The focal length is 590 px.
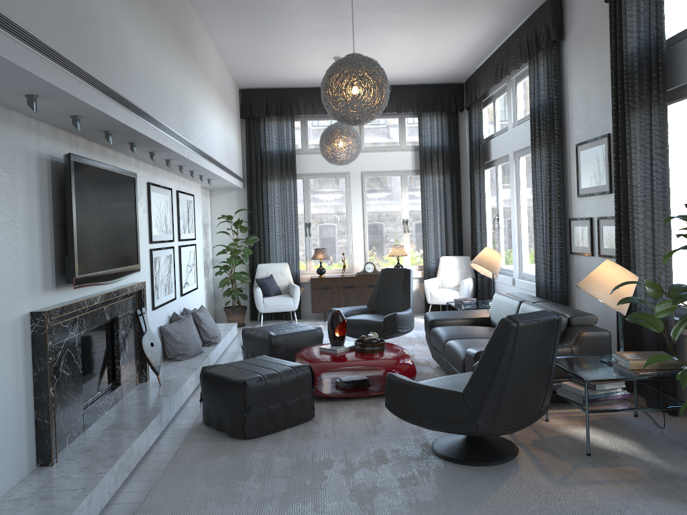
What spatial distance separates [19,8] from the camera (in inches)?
83.8

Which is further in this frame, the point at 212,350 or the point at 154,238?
the point at 212,350

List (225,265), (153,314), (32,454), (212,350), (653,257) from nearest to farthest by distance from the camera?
1. (32,454)
2. (653,257)
3. (153,314)
4. (212,350)
5. (225,265)

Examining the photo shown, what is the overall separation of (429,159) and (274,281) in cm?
281

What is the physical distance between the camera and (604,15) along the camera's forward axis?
464 cm

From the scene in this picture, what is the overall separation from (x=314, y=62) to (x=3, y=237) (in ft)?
17.0

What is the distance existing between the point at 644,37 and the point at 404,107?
4751 millimetres

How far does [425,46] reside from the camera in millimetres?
6768

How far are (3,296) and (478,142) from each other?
21.1ft

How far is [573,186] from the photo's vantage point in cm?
531

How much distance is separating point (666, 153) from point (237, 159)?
5.53 metres

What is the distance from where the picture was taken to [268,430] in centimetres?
369

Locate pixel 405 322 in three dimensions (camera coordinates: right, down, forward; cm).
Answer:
(60, 86, 578)

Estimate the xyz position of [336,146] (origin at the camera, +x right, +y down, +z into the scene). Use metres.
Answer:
(-0.08, -1.01, 6.86)

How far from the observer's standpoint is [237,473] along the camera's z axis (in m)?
3.13

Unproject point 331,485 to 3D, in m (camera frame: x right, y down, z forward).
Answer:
(-0.06, 1.24, 2.94)

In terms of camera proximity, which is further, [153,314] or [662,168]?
[153,314]

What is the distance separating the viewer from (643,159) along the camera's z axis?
12.9 ft

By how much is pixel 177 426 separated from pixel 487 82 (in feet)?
17.7

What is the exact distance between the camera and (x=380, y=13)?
18.6 feet

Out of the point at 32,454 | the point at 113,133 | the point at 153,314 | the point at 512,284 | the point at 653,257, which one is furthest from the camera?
the point at 512,284

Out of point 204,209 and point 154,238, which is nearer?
point 154,238

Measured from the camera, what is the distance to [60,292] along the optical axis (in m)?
3.26
